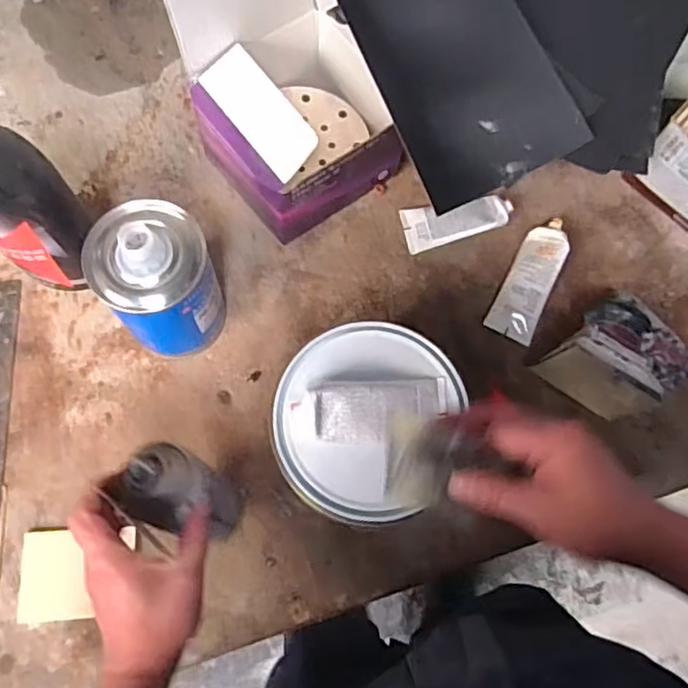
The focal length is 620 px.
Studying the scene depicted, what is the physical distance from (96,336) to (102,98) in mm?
282

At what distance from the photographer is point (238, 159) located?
0.585m

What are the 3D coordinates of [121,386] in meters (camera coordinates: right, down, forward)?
(-0.222, 0.039, 0.621)

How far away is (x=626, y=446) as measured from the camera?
0.632 meters

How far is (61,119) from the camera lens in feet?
2.252

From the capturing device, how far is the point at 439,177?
0.506m

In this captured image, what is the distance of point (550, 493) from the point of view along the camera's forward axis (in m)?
0.368

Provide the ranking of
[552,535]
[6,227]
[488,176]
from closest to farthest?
[552,535]
[6,227]
[488,176]

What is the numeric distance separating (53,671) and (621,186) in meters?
0.741

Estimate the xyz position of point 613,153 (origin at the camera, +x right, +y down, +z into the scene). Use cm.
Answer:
(24.7, -17.8, 56.5)

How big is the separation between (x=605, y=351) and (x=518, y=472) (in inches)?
9.57

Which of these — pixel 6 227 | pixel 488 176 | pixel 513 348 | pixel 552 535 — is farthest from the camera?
pixel 513 348

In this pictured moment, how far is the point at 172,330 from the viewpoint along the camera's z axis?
0.574m

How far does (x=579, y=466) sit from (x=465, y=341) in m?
0.294

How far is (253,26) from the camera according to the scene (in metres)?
0.570

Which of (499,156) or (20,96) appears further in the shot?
(20,96)

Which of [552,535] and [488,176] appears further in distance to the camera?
[488,176]

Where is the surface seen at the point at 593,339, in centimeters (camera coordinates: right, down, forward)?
(22.8, -0.7, 57.3)

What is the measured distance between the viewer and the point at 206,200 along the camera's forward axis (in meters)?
0.674

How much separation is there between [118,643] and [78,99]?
0.576 metres

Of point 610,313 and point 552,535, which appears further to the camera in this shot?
point 610,313

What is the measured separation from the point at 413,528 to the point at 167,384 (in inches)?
10.89

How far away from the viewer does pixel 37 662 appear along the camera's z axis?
55.8 centimetres
